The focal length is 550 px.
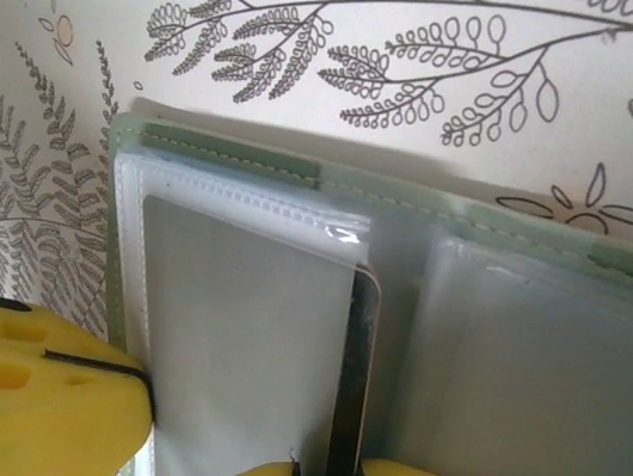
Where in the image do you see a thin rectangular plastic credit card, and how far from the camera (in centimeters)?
(347, 402), 9.0 centimeters

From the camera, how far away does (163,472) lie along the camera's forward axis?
0.445ft

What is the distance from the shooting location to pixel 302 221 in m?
0.091

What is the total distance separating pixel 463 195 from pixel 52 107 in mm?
121

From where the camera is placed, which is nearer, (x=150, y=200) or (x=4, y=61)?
(x=150, y=200)

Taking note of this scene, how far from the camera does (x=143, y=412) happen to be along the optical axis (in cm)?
12.0

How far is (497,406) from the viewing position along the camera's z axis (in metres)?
0.076

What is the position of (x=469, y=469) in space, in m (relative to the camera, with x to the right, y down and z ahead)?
(0.023, 0.035, 0.080)

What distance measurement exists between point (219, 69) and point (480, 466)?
8.3cm

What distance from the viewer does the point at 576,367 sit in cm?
6.8

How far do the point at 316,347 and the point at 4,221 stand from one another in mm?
141

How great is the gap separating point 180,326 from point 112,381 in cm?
1.8

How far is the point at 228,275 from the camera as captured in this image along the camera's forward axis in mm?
106

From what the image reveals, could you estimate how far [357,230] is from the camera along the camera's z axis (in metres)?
0.085

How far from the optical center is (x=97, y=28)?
131 millimetres

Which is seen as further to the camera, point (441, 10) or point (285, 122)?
point (285, 122)

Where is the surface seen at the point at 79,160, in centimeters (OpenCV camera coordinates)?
(-6.3, -2.0, 14.6)

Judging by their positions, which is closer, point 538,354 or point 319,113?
point 538,354
